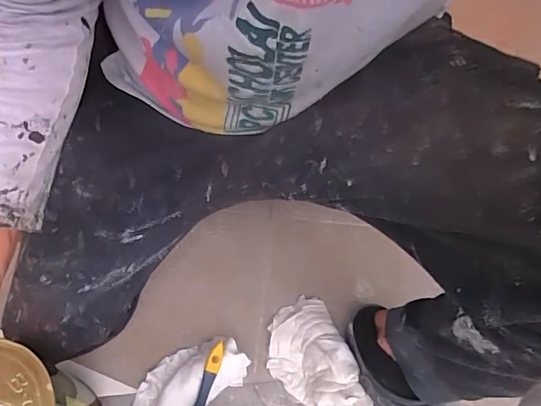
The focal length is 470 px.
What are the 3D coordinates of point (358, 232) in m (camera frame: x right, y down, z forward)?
(0.141, 0.048, 0.772)

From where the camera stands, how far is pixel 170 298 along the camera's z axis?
2.229ft

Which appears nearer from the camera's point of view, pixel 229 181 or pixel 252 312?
pixel 229 181

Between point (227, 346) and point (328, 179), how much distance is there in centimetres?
30.1

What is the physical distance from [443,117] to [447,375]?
0.933 feet

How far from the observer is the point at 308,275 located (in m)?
0.73

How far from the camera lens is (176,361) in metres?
0.64

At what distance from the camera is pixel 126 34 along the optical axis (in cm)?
47.0

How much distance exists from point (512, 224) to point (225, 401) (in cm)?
46.4

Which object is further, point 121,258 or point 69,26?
point 121,258

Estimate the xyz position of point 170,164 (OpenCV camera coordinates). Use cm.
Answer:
(-10.6, -4.0, 48.6)

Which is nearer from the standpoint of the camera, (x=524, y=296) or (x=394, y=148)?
(x=524, y=296)

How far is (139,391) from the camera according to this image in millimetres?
615

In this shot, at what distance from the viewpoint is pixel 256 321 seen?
69.2 centimetres

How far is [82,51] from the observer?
42.8cm

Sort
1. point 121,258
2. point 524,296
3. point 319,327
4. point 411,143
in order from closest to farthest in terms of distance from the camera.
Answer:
1. point 524,296
2. point 411,143
3. point 121,258
4. point 319,327

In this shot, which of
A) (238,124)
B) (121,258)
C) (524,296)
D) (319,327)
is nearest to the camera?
(524,296)

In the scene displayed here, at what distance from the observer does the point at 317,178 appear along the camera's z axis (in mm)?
429

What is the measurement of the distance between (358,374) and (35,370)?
1.327 ft

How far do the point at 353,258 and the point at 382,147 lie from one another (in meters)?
0.38

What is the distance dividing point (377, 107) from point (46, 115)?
0.29 m

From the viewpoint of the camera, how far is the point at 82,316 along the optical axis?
0.55m

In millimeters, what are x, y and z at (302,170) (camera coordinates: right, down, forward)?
(28, -30, 439)
